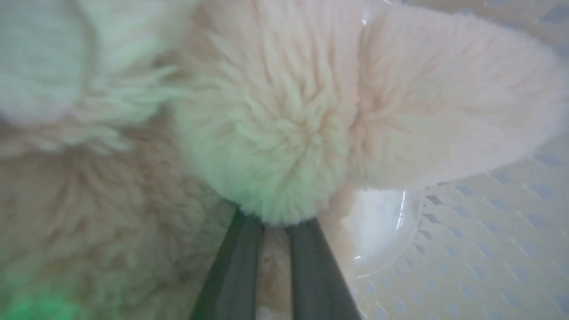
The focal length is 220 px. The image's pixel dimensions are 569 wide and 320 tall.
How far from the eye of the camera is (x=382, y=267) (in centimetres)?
19.0
